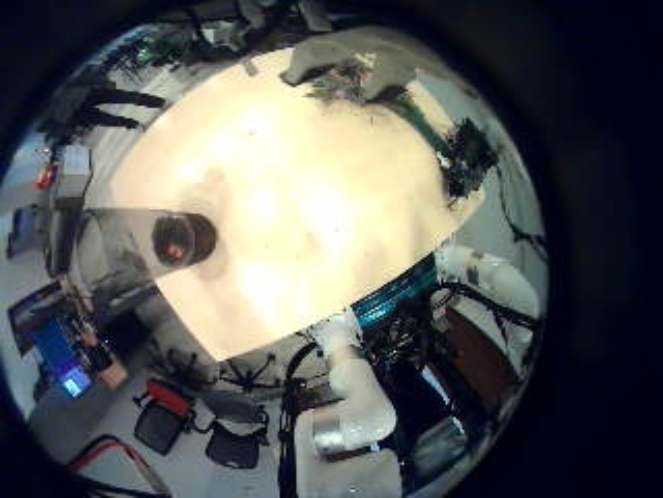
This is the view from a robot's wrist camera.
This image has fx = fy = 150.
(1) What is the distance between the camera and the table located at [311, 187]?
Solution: It's 0.295 m away.
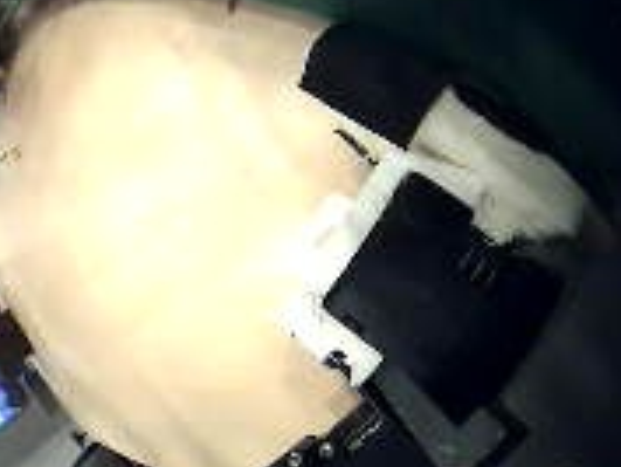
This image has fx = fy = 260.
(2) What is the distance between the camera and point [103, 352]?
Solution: It's 0.153 m away.
